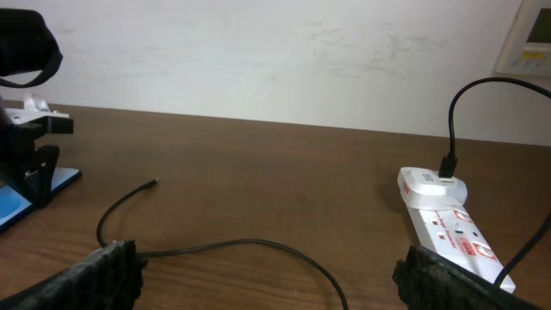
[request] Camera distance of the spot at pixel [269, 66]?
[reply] From where the picture was taken, the spot at pixel [269, 66] is about 22.8 inches away.
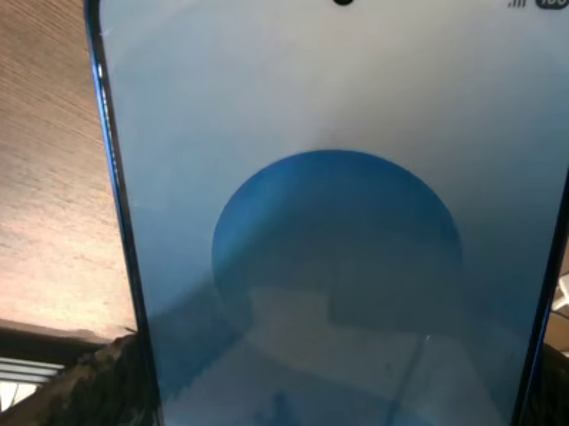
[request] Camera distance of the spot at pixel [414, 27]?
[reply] From where the picture was taken, the spot at pixel [414, 27] is about 2.3 inches away.
